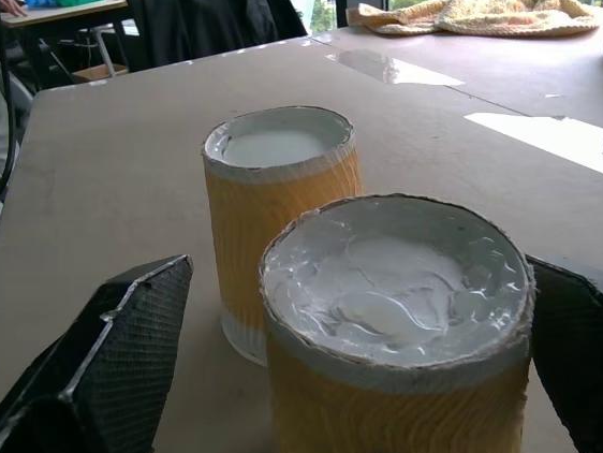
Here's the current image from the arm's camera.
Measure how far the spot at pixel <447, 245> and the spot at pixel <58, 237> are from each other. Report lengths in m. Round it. 0.25 m
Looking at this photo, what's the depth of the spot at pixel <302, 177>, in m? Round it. 0.13 m
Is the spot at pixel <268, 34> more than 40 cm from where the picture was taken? yes
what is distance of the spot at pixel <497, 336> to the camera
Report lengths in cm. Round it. 7 cm
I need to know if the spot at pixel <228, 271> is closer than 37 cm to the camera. yes
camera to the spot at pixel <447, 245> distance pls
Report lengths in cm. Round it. 9 cm
